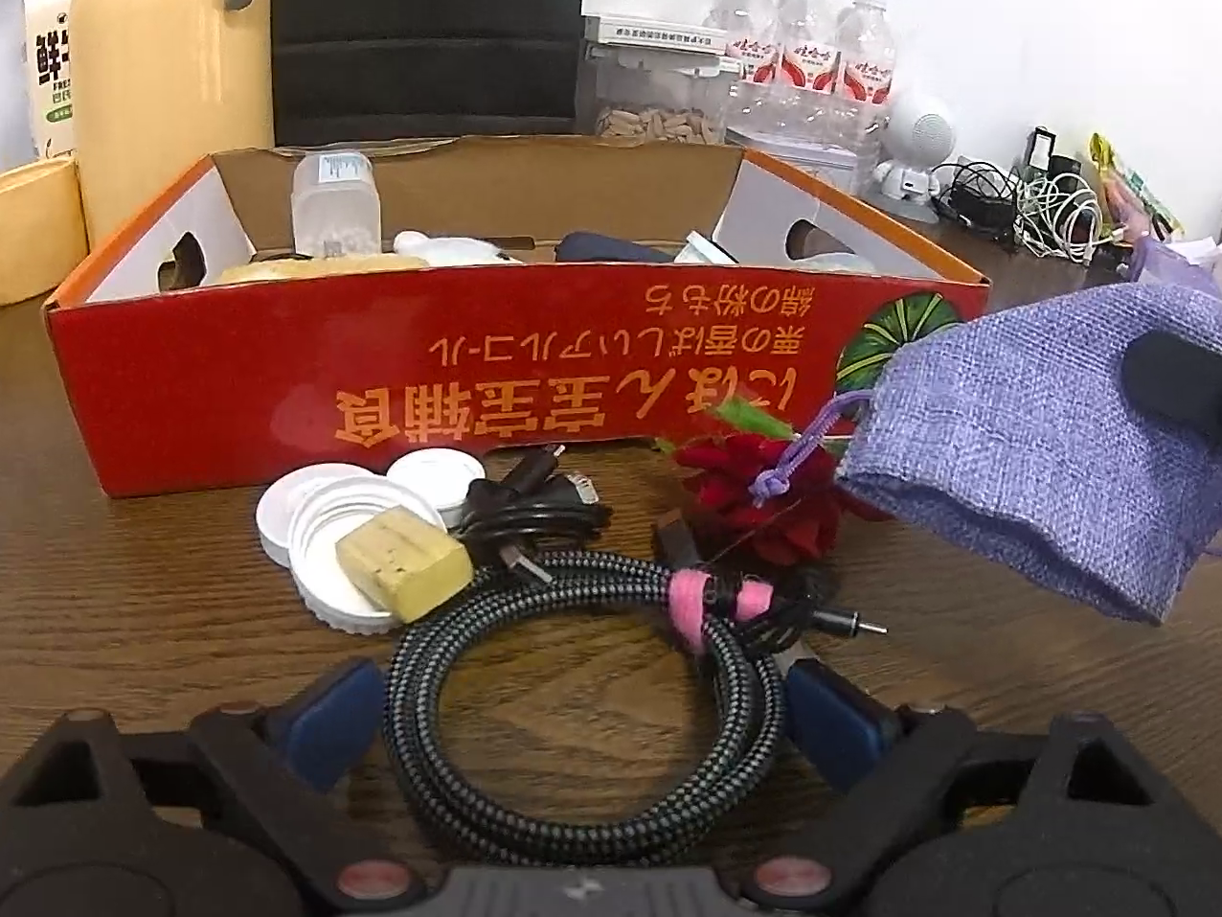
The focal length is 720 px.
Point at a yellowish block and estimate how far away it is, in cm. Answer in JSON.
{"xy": [403, 568], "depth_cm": 15.9}
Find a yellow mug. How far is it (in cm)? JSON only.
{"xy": [8, 246], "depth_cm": 31.5}
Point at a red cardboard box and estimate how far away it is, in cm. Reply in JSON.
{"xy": [418, 390], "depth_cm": 20.7}
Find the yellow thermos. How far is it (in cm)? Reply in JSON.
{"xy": [172, 57], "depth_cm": 30.4}
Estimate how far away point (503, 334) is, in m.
0.202
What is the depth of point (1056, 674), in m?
0.177
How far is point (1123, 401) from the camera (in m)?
0.130
